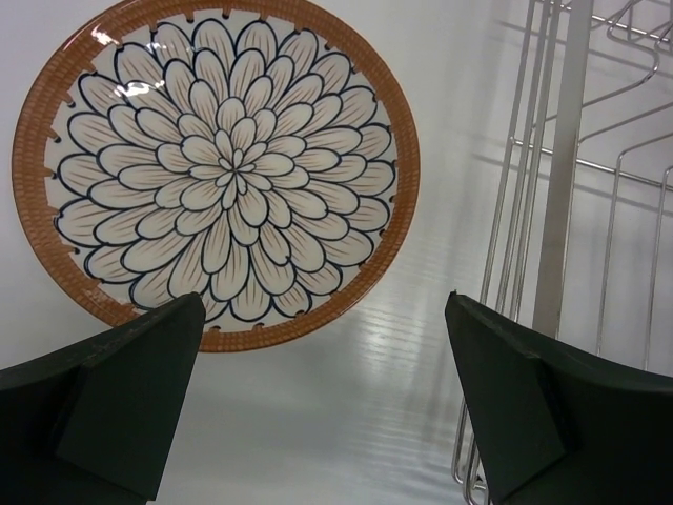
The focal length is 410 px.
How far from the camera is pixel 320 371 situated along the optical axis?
0.232 meters

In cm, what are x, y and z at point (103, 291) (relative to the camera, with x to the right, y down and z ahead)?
(-11.5, 1.9, 19.8)

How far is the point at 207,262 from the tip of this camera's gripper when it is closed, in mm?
104

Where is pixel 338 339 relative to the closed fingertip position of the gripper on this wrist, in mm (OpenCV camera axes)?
(5, 31, 87)

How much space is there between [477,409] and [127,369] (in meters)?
0.092

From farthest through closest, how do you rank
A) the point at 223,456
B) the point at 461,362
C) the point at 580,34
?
the point at 223,456, the point at 580,34, the point at 461,362

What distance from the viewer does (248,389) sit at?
0.738 feet

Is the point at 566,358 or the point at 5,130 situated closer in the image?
the point at 566,358

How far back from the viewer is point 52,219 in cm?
20.2

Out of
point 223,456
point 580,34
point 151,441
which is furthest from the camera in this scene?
point 223,456

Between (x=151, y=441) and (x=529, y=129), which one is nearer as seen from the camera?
(x=151, y=441)

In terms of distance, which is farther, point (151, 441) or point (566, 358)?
point (151, 441)

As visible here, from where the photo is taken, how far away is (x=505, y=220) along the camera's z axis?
264mm

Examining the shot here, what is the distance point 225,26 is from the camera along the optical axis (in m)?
0.240

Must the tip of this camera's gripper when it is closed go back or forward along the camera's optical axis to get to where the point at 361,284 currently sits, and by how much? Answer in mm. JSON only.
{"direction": "forward", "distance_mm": 61}

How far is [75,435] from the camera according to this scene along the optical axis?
77mm

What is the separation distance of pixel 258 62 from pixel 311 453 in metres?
0.229

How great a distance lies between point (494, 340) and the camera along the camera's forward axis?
0.334 feet

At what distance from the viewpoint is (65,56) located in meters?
0.212

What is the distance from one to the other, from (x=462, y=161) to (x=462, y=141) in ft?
0.046

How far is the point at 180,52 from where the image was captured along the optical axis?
0.240 meters

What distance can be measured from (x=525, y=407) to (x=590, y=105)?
0.919 ft

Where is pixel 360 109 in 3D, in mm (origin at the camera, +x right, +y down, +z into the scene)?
(12, -85, 244)

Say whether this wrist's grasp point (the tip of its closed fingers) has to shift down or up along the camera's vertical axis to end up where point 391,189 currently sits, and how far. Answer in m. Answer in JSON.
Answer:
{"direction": "up", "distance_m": 0.054}

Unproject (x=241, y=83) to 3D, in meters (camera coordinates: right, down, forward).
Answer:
(-0.060, -0.103, 0.249)

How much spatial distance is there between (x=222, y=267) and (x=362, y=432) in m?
0.120

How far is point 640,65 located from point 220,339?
13.65 inches
